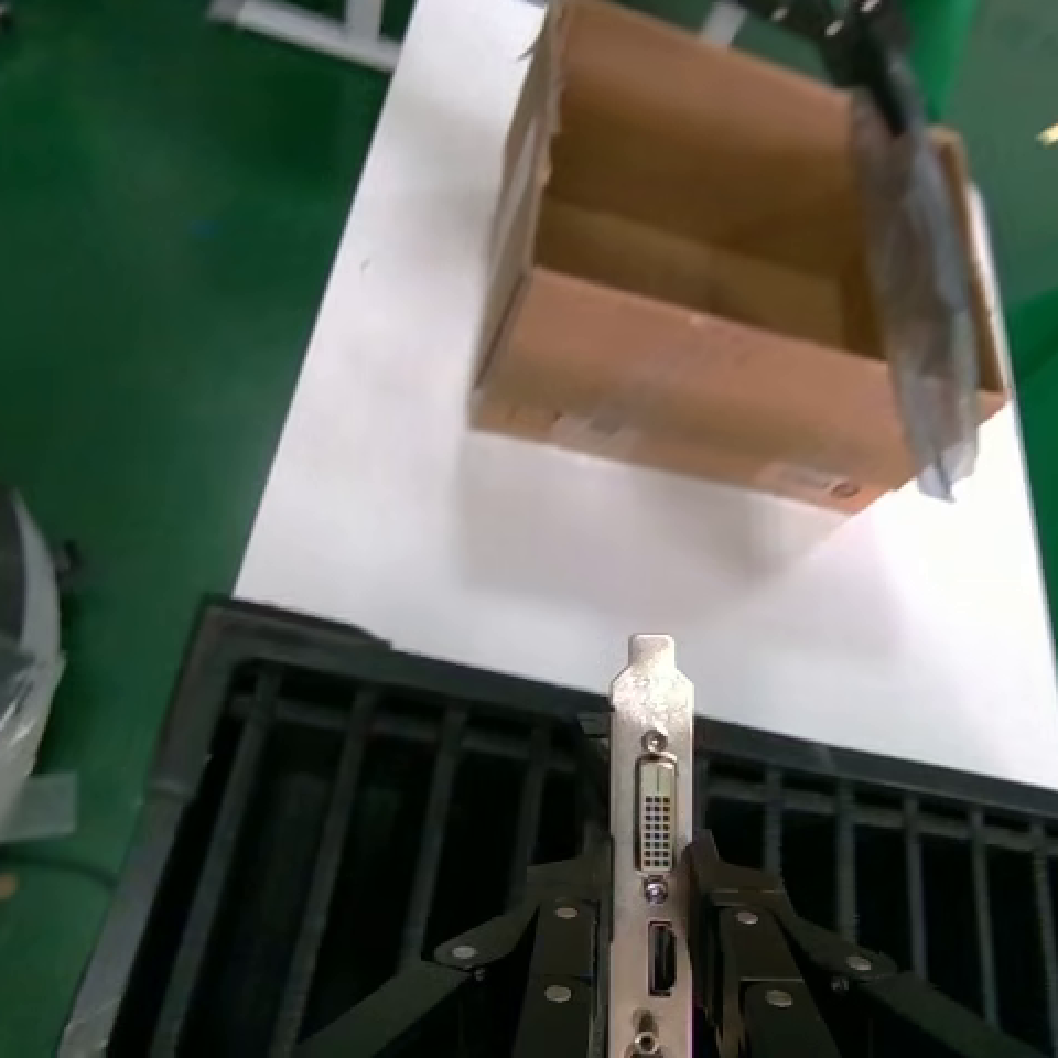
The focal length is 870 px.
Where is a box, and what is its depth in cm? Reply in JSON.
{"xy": [682, 320], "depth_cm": 47.2}
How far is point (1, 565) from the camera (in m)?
0.873
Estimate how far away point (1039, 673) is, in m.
0.669
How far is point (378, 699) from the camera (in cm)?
35.8
